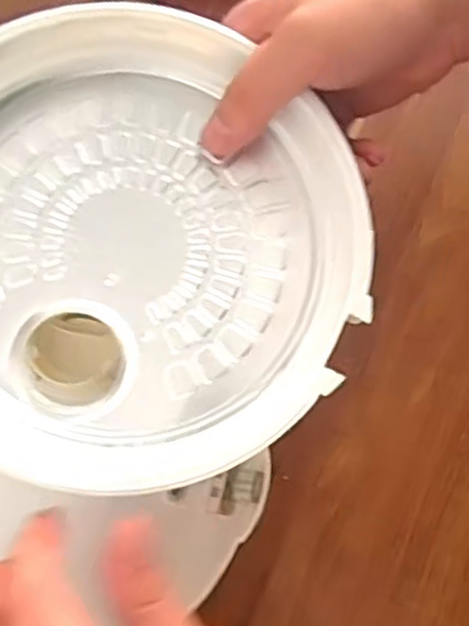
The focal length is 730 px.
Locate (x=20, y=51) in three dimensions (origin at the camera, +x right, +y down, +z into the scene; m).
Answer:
(-0.091, -0.111, 0.324)

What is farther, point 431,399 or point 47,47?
point 431,399

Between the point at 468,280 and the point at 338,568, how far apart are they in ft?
0.575

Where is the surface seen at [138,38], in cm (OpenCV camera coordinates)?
(-4.2, -12.0, 33.1)

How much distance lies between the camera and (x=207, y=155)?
341 millimetres

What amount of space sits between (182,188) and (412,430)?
0.179 m

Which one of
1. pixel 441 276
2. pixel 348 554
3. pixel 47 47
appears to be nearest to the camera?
pixel 47 47

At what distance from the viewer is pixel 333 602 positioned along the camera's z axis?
1.209 ft

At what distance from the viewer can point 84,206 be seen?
1.094 feet

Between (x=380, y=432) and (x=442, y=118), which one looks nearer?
(x=380, y=432)

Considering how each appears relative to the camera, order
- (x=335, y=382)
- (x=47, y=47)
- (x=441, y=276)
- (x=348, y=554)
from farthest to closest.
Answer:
1. (x=441, y=276)
2. (x=348, y=554)
3. (x=47, y=47)
4. (x=335, y=382)

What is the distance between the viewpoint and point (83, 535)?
27.0 centimetres

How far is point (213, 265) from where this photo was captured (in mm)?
332

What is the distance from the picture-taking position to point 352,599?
1.210 ft

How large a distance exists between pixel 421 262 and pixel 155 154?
167 millimetres

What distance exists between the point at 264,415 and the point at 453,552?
15.3cm

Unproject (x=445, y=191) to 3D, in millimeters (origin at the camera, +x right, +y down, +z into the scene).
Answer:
(124, -70, 428)

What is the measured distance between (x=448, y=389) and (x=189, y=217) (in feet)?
0.573

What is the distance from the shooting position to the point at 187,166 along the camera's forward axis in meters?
0.340

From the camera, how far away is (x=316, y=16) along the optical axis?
301 mm

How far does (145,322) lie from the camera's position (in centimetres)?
32.7

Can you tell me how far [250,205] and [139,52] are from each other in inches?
3.26

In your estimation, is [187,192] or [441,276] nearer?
[187,192]
